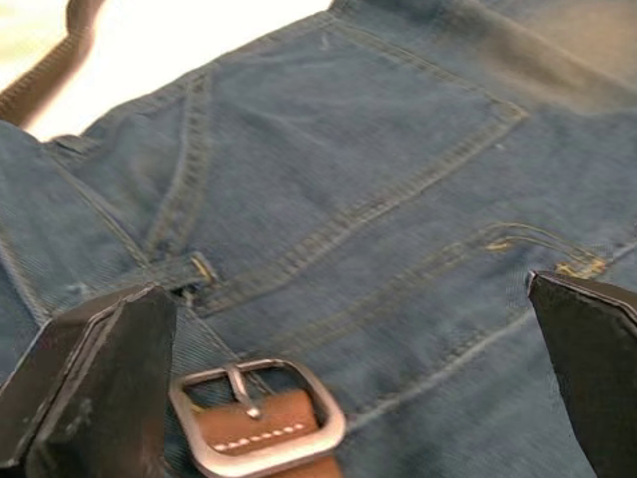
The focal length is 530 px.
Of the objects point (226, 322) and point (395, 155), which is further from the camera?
point (395, 155)

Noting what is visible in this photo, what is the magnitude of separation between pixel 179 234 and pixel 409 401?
4.25 inches

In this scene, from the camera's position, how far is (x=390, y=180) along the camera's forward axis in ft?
0.785

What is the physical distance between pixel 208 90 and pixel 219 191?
0.273ft

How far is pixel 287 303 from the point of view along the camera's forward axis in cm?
18.8

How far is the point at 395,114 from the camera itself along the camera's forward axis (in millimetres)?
277

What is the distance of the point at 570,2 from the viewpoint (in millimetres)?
381

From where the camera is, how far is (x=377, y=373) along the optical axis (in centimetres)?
16.7

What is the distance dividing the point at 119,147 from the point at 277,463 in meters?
0.178

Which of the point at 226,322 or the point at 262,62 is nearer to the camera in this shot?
the point at 226,322

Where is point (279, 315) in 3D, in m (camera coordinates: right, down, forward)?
(-0.014, 0.027, 0.184)

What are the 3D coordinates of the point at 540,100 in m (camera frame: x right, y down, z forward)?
(0.119, -0.074, 0.287)

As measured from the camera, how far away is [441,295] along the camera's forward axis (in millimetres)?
191

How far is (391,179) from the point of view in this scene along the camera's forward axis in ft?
0.788

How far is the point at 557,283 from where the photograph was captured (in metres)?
0.093

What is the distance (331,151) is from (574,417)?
185 millimetres

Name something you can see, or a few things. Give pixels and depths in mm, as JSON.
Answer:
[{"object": "buckle", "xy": [258, 418], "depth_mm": 131}]

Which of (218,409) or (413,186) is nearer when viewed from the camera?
(218,409)
